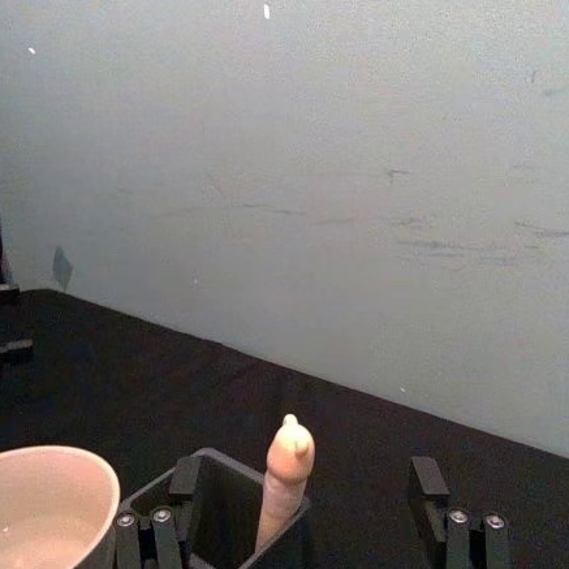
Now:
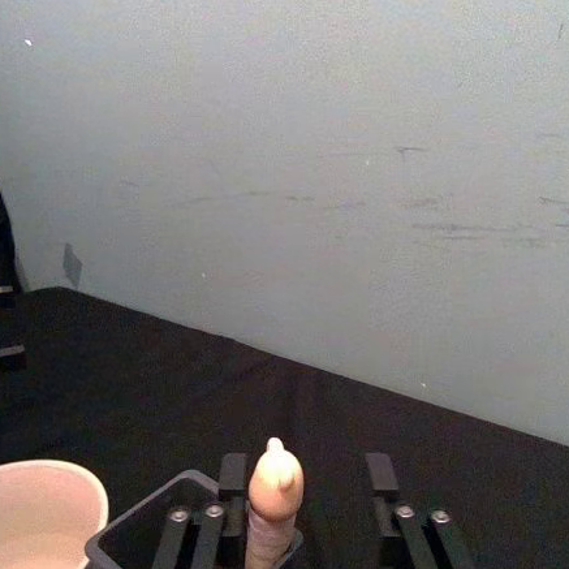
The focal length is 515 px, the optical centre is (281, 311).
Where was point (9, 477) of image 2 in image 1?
[22, 461]
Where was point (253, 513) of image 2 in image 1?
[270, 476]
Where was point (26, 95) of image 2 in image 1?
[26, 101]
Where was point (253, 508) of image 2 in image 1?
[271, 472]
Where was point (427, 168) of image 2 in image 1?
[412, 190]
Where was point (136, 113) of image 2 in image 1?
[136, 125]
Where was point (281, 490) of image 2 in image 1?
[297, 455]
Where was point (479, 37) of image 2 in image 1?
[462, 76]
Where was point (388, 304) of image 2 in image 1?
[372, 313]
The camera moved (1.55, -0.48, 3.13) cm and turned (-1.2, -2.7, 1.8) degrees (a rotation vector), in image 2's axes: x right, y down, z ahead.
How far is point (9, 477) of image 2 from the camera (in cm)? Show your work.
In image 1: (22, 461)
Lens distortion: small
Without the rotation = (22, 461) rotated by (1.2, 2.7, -1.8) degrees = (58, 454)
Disparity in x = 58 - 9 = 49 px
Pixels from centre = 58 - 281 = -223 px
Depth = (focal length * move right - pixels from centre * move ahead) / disparity = (515 * 1.55 - (-223) * 3.13) / 49 = (798.25 - (-697.99)) / 49 = 1496.24 / 49 = 30.5 cm
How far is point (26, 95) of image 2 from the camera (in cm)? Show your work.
In image 1: (26, 101)
Lens distortion: small
Without the rotation = (26, 101) rotated by (1.2, 2.7, -1.8) degrees = (47, 101)
Disparity in x = 47 - 26 = 21 px
Pixels from centre = 47 - 281 = -234 px
Depth = (focal length * move right - pixels from centre * move ahead) / disparity = (515 * 1.55 - (-234) * 3.13) / 21 = (798.25 - (-732.42)) / 21 = 1530.67 / 21 = 72.9 cm
